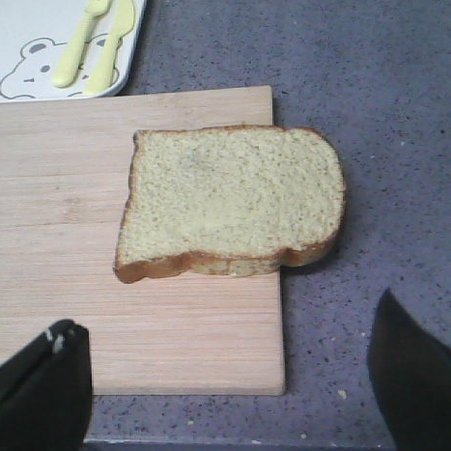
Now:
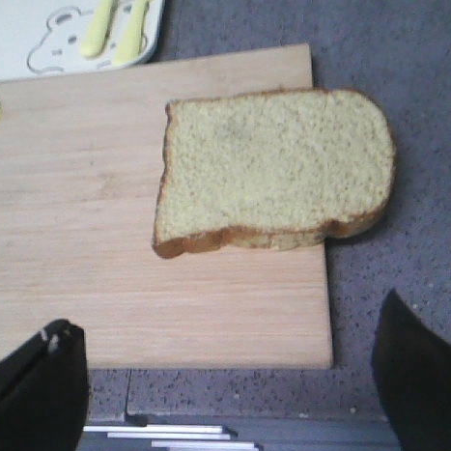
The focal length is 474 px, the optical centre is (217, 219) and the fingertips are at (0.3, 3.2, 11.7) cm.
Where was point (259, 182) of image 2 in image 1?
[219, 210]
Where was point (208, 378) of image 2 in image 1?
[163, 404]
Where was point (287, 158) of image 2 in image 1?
[246, 189]
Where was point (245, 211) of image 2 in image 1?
[205, 238]
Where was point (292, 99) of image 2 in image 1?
[253, 135]
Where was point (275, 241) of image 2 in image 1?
[233, 268]
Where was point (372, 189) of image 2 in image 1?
[323, 220]
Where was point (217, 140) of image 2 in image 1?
[181, 170]
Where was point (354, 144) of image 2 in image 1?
[309, 179]
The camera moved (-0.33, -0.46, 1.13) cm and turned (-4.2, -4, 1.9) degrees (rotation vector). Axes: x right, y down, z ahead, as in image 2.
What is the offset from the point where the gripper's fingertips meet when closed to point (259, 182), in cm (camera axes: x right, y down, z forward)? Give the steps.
Same point in image 1: (219, 210)
Lens distortion: small
Corrected for the turn = (219, 210) rotated by (4.2, 4, -1.9) degrees = (251, 174)
Disparity in x = 251 − 259 = -8 px, too small to triangulate
Estimated depth ≈ 28.1 cm
Right of the camera = (x − centre x) × depth / focal length = (259 − 217) × 28.1 / 474 = 2.5 cm
Down from the camera = (y − centre y) × depth / focal length = (182 − 219) × 28.1 / 474 = -2.2 cm
Offset = (right, down, depth) − fingertips = (2.5, -2.2, 28.1) − (0.3, 3.2, 11.7) = (2.2, -5.4, 16.4) cm
Between the fingers? no
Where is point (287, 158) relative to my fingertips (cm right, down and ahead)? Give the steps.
Same point in image 1: (246, 189)
Lens distortion: small
Corrected for the turn = (246, 189) rotated by (4.2, 4, -1.9) degrees = (278, 152)
Disparity in x = 278 − 287 = -9 px, too small to triangulate
Estimated depth ≈ 28.5 cm
Right of the camera = (x − centre x) × depth / focal length = (287 − 217) × 28.5 / 474 = 4.2 cm
Down from the camera = (y − centre y) × depth / focal length = (158 − 219) × 28.5 / 474 = -3.7 cm
Offset = (right, down, depth) − fingertips = (4.2, -3.7, 28.5) − (0.3, 3.2, 11.7) = (3.9, -6.9, 16.8) cm
Between the fingers? no
